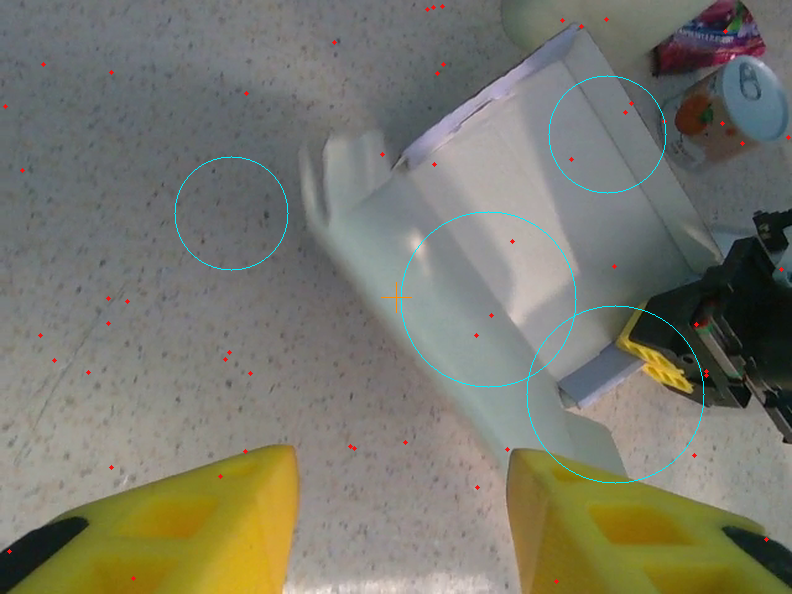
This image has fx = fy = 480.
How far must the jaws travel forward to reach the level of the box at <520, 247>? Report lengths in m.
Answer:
approximately 0.237 meters
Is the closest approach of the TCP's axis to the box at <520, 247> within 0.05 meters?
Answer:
no
